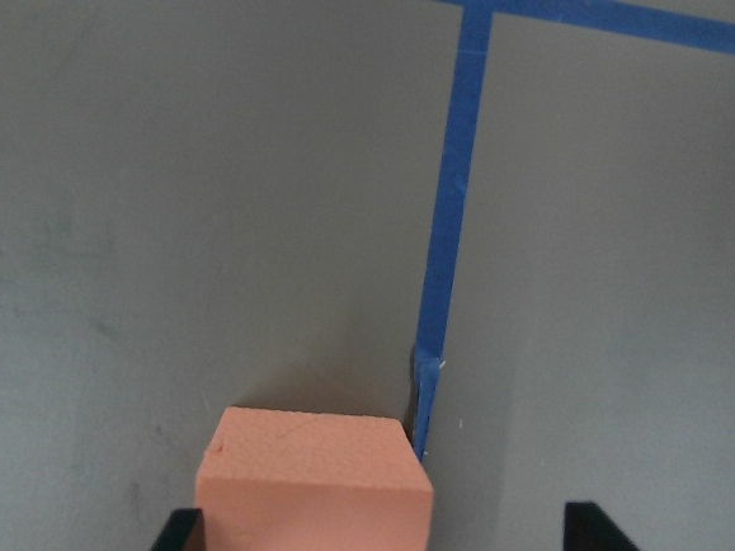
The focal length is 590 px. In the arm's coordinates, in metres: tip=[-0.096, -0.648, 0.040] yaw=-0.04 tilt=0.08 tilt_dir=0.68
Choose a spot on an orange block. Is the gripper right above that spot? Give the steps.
Orange block: pixel (316, 507)
Spot straight below the gripper: (380, 519)
Error right in the image ≈ -0.017 m
Error up in the image ≈ 0.011 m
Image right, in the arm's axes = (cos(yaw), sin(yaw)) = (cos(-0.04), sin(-0.04)) = (0.999, -0.040)
Image up, in the arm's axes = (-sin(yaw), cos(yaw)) = (0.040, 0.999)
Move = error right × image right + error up × image up = -0.017 × (0.999, -0.040) + 0.011 × (0.040, 0.999) = (-0.017, 0.012) m
New position = tip + move = (-0.096, -0.648) + (-0.017, 0.012) = (-0.113, -0.636) m
Distance to move = √((-0.017)² + 0.012²) = 0.021 m
Lined up (within 0.02 m)? 0.021 ≥ 0.02, so no
